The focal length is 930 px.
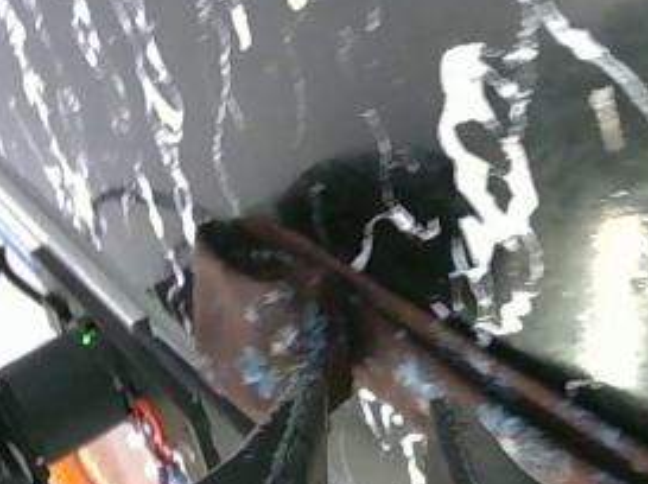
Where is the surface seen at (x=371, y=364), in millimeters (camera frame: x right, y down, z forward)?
(14, 35, 263)

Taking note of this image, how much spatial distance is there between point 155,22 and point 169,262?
5.21 inches

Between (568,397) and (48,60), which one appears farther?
(48,60)

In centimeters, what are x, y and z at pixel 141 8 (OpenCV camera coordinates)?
(-5.7, -7.3, 29.9)

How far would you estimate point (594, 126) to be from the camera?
0.526 ft

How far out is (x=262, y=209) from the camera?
29.6cm

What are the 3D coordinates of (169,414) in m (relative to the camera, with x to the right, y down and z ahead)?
(-0.081, 0.091, 0.490)

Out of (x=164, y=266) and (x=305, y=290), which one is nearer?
(x=305, y=290)

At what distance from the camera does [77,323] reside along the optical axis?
53.3 centimetres

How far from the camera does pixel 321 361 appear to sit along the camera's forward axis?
235mm

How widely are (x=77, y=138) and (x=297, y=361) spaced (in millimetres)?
237

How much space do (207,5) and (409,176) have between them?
0.274 ft

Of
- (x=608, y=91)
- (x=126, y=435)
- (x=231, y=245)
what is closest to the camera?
(x=608, y=91)

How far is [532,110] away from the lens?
0.562 feet

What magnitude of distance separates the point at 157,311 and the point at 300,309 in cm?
24.1

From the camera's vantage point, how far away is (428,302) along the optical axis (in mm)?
235

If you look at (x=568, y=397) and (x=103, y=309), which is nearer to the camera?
(x=568, y=397)

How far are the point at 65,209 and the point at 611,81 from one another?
405 mm

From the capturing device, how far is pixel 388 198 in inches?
8.98

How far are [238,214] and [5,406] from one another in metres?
0.247

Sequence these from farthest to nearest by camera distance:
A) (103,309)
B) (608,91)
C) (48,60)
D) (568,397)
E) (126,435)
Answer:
(126,435) > (103,309) > (48,60) > (568,397) > (608,91)

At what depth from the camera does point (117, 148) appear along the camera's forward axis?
1.264 ft

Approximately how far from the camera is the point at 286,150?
262mm
